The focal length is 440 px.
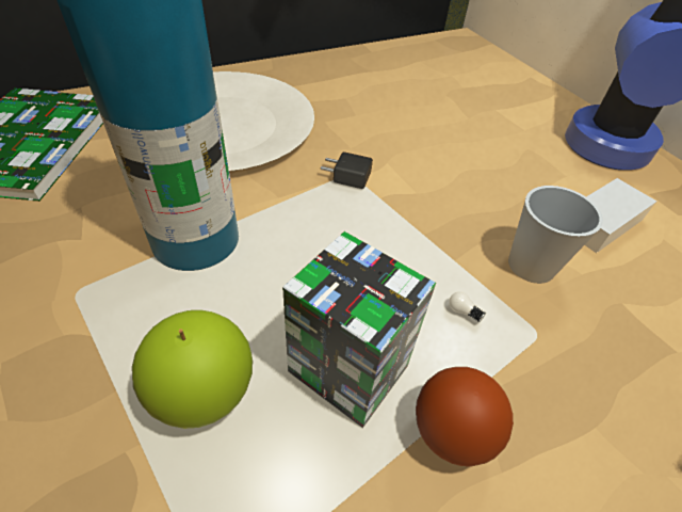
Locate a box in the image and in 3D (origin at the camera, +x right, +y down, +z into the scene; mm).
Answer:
(353, 324), at (7, 41, 265)

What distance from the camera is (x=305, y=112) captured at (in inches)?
24.15

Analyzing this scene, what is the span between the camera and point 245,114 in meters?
0.622

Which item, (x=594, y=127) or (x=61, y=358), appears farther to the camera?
(x=594, y=127)

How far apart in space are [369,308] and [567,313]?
251 millimetres

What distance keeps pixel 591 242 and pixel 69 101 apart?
0.673 meters

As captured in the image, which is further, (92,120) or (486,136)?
(486,136)

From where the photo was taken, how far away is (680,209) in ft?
1.773

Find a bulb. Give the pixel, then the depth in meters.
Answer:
(466, 306), 0.403 meters

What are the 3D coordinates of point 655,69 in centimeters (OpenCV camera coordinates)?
(35.6, -21.0, 50.2)

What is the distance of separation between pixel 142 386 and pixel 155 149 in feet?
0.554

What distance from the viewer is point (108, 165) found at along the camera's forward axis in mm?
535

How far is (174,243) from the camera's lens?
0.404 metres

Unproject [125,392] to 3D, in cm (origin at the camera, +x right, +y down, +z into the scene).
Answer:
(-16.9, 10.6, 34.7)

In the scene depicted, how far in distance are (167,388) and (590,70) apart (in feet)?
2.446

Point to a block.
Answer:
(617,211)

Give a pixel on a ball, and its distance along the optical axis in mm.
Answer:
(464, 416), 284 mm

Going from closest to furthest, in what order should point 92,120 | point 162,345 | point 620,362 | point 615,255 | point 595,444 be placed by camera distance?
1. point 162,345
2. point 595,444
3. point 620,362
4. point 615,255
5. point 92,120

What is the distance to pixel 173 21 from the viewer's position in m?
0.277

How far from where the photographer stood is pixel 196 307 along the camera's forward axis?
404 millimetres

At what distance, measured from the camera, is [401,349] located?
1.002ft
